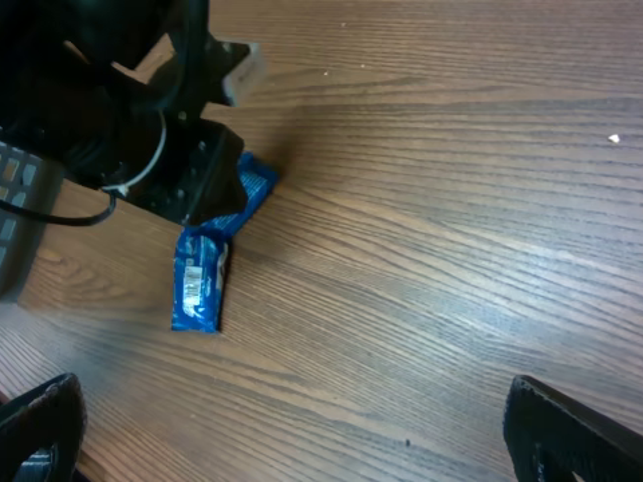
Looking through the camera, pixel (79,426) is about 9.2 centimetres away.
Along the camera's viewing axis, pixel (311,447) is 36.7 centimetres out.
The photo places pixel (540,430) at a depth of 8.4 centimetres.
The range from the camera to pixel (118,106) is 22.2 centimetres.
The distance between the lens and pixel (437,435) is 33.1 centimetres.
The z-distance from the camera to pixel (363,184) is 39.3 centimetres.
From the lens, pixel (319,352) is about 38.0 centimetres away.
